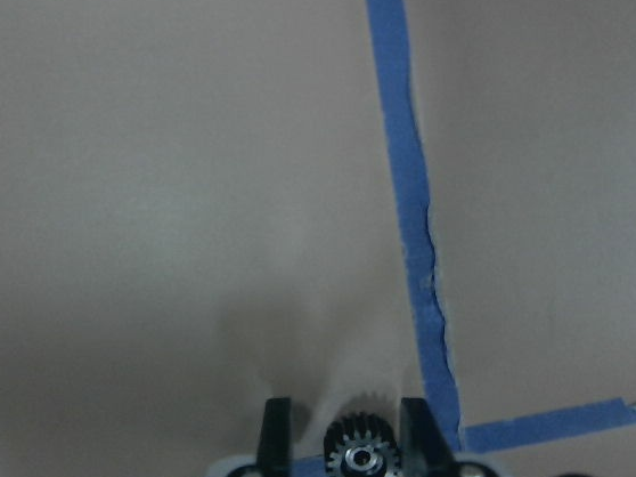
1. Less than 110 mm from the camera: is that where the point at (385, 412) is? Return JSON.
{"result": false}
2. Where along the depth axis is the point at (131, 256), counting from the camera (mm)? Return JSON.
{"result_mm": 149}
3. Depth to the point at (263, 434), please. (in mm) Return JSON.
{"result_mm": 129}
